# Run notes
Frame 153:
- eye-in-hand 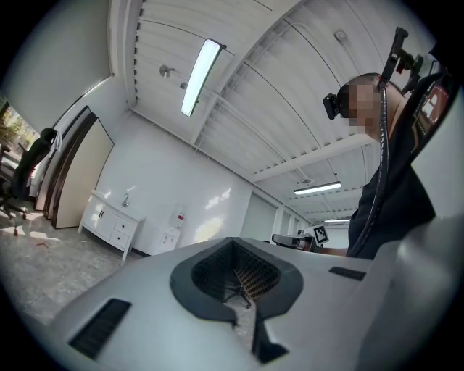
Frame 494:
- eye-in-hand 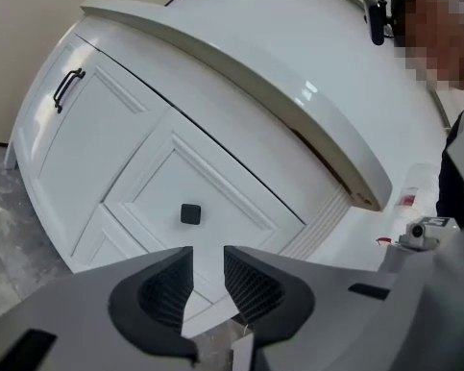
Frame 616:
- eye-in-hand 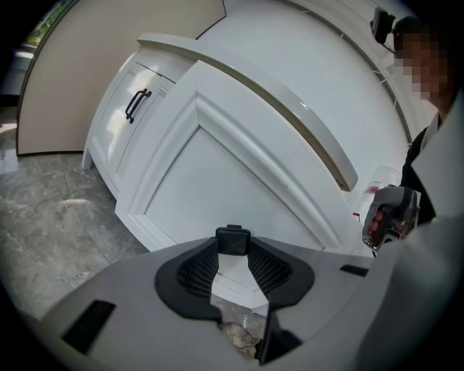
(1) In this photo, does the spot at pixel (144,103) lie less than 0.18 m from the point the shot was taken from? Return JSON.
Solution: {"estimate": false}
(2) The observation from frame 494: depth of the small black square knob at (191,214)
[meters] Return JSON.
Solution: {"estimate_m": 0.21}
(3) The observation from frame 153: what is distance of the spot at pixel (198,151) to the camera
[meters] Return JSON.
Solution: {"estimate_m": 2.75}
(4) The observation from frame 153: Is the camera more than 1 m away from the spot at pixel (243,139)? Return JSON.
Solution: {"estimate": true}
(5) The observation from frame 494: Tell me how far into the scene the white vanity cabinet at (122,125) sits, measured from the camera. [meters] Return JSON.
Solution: {"estimate_m": 0.19}
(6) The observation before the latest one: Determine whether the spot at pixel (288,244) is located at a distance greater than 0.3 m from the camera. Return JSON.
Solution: {"estimate": false}
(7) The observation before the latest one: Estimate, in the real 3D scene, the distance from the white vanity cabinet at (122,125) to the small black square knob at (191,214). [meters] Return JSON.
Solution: {"estimate_m": 0.20}
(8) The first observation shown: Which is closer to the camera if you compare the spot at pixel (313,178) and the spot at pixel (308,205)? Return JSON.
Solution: {"estimate": "spot at pixel (313,178)"}
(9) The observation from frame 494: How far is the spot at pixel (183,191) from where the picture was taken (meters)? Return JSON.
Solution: {"estimate_m": 0.21}
